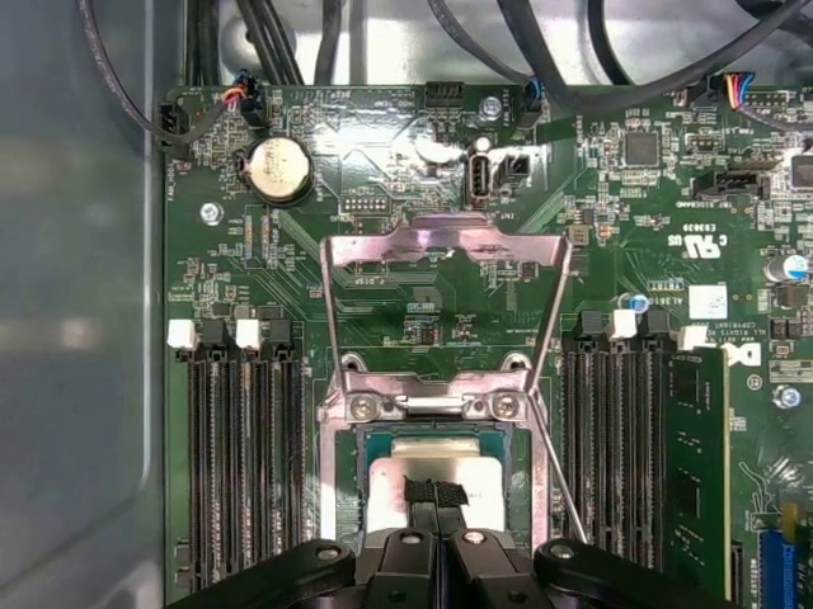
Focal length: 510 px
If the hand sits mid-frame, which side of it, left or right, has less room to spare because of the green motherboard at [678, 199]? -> right
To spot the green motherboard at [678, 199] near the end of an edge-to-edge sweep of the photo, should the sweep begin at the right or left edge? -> left
